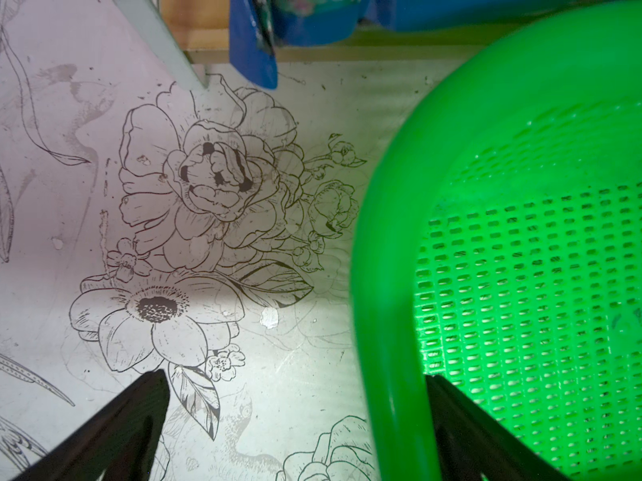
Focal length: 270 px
Q: Guess how far the surface at x=173, y=301 is from the lens. Report lengths in millimeters.
A: About 151 millimeters
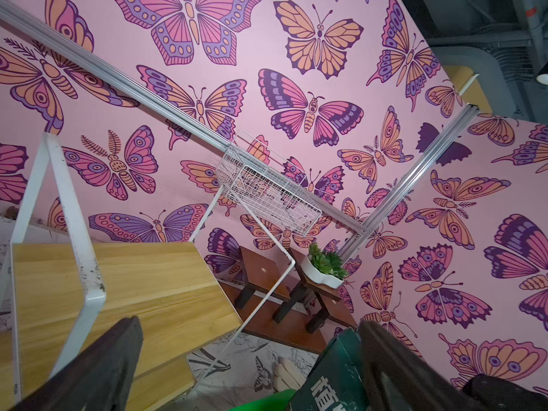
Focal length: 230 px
Q: Guess how far the surface at x=76, y=69 is from the lens. Report lengths in millimeters.
A: About 425 millimeters
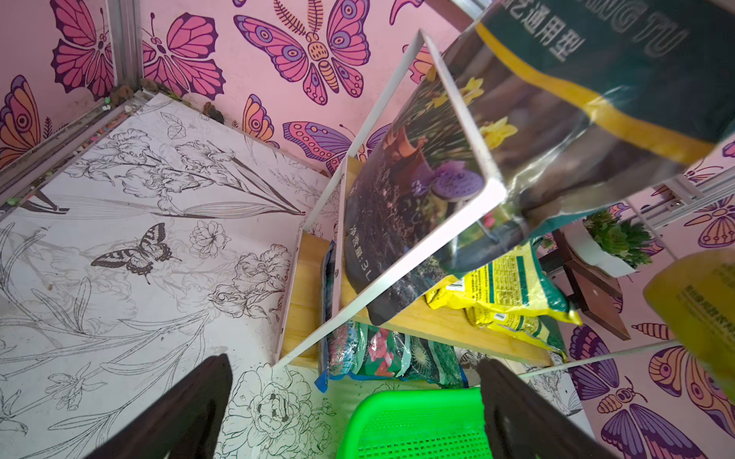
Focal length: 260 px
Q: Guess how far the surface at x=380, y=61 is from the lens. Report lengths in millimeters.
A: About 467 millimeters
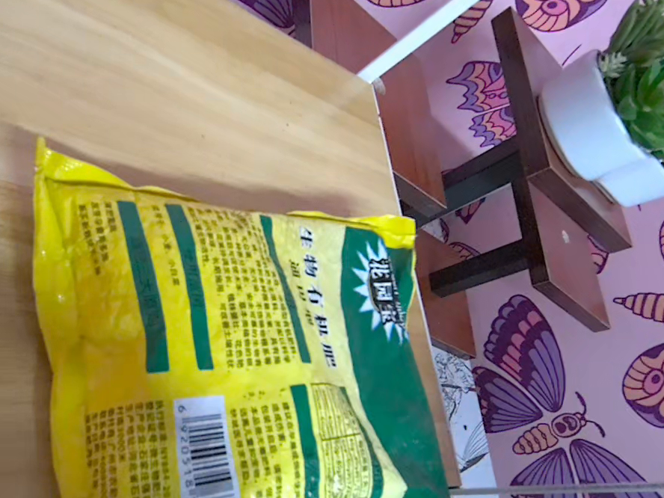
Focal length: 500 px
Q: Guess how far the surface at x=598, y=140 is from the lens. Report lengths in millimeters.
A: About 391 millimeters
